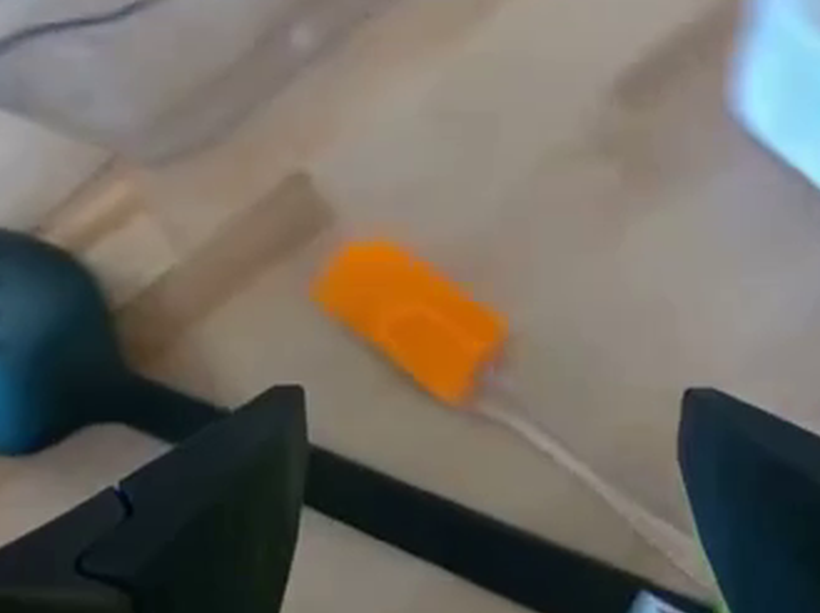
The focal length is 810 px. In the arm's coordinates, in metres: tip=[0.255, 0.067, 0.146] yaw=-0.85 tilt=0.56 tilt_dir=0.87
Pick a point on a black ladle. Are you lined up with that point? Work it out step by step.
Black ladle: pixel (11, 360)
Spot straight below the gripper: (499, 436)
Error right in the image ≈ -0.151 m
Error up in the image ≈ 0.024 m
Image right, in the arm's axes = (cos(yaw), sin(yaw)) = (cos(-0.85), sin(-0.85)) = (0.660, -0.751)
Image up, in the arm's axes = (-sin(yaw), cos(yaw)) = (0.751, 0.660)
Move = error right × image right + error up × image up = -0.151 × (0.660, -0.751) + 0.024 × (0.751, 0.660) = (-0.082, 0.129) m
Goal = tip + move = (0.255, 0.067) + (-0.082, 0.129) = (0.173, 0.196) m
Distance to move = √((-0.082)² + 0.129²) = 0.153 m
Lined up (within 0.02 m)? 0.153 ≥ 0.02, so no
